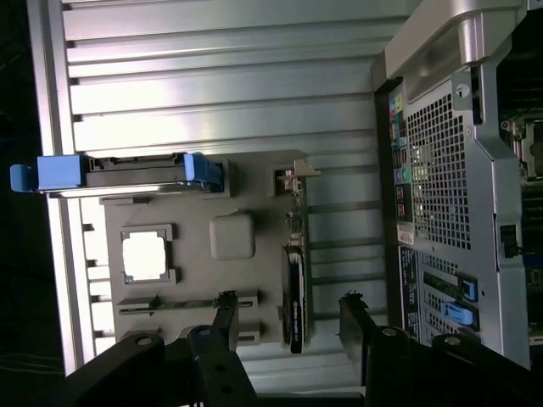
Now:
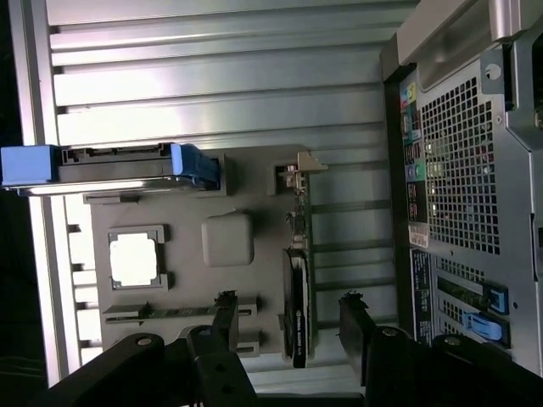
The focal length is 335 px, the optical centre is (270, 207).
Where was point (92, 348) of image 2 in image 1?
[106, 338]
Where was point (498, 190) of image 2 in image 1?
[468, 193]
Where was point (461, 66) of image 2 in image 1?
[440, 82]
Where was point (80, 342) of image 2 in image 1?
[94, 332]
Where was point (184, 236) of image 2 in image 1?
[190, 234]
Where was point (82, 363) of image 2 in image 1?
[95, 353]
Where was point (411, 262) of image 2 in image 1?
[399, 258]
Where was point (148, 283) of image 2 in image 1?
[158, 277]
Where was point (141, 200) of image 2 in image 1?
[151, 201]
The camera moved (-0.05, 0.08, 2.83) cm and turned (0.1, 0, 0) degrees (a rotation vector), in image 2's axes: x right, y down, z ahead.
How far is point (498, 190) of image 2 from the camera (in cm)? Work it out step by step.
Match in image 1: (468, 193)
Lens distortion: small
Corrected for the turn = (468, 193) rotated by (-0.1, 0, 0) degrees = (468, 194)
Shift in x = 468 − 498 = -30 px
Pixels from centre = 468 − 270 = 198 px
Depth = (focal length × move right − pixels from centre × move ahead) ÷ shift = (335 × (-0.05) − 198 × 2.83) ÷ (-30) = (-16.75 − 560.34) ÷ (-30) = -577.09 ÷ (-30) = 19.2 cm
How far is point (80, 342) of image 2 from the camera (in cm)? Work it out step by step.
Match in image 1: (94, 332)
Lens distortion: small
Corrected for the turn = (94, 332) rotated by (-0.1, 0, 0) degrees = (94, 333)
Shift in x = 94 − 80 = 14 px
Pixels from centre = 94 − 270 = -176 px
Depth = (focal length × move right − pixels from centre × move ahead) ÷ shift = (335 × (-0.05) − (-176) × 2.83) ÷ 14 = (-16.75 − (-498.08)) ÷ 14 = 481.33 ÷ 14 = 34.4 cm
